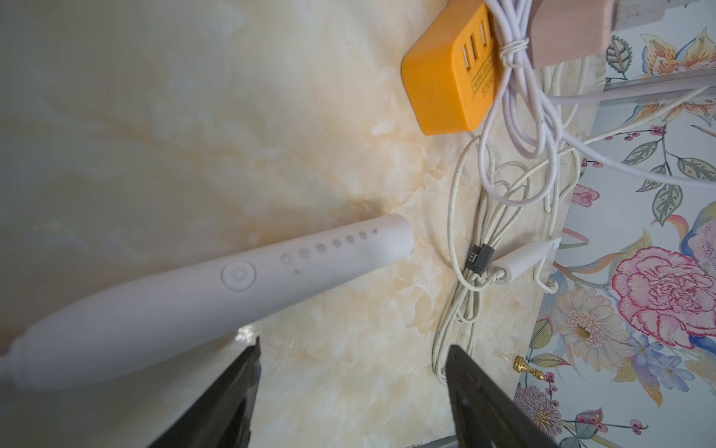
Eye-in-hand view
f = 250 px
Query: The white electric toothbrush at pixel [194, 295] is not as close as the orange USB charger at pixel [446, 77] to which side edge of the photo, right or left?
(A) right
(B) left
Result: A
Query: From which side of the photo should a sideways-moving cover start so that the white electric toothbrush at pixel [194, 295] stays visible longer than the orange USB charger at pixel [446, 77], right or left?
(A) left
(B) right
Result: B
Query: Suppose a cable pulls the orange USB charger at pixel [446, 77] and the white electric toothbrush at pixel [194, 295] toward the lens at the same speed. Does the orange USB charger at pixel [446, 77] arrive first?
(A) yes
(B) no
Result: B
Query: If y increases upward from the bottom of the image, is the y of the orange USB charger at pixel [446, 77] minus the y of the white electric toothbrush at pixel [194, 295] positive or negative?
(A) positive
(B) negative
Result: A
